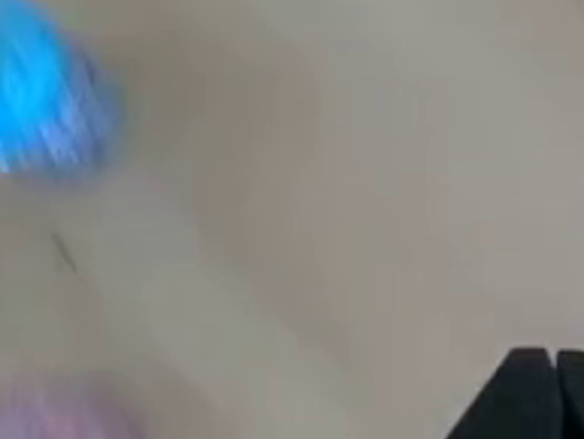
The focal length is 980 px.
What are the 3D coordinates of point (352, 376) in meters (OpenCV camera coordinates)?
(0.025, 0.063, 0.395)

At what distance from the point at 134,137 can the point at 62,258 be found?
2.41 inches

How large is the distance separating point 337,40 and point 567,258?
0.143m

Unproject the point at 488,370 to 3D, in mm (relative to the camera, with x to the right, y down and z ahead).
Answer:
(78, 59, 379)

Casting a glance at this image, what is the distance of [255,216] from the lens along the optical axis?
1.404ft

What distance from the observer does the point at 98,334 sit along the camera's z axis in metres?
0.434

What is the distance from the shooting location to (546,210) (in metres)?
0.389

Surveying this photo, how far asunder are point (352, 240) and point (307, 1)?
0.115 m

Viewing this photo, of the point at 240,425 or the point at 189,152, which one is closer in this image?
the point at 240,425

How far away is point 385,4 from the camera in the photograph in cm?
43.8

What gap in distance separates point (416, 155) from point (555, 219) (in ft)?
0.214

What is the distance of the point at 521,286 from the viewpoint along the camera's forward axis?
0.384 meters

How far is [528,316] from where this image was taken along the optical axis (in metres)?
0.379

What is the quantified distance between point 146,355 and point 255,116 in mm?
112

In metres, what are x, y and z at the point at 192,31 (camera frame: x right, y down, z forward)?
(-0.043, -0.085, 0.463)

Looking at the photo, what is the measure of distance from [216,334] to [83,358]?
0.059 meters

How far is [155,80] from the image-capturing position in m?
0.462

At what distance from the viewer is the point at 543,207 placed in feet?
1.279

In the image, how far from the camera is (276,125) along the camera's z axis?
437 millimetres

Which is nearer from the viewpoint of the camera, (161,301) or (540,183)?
(540,183)

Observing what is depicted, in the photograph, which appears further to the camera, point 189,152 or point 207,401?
point 189,152
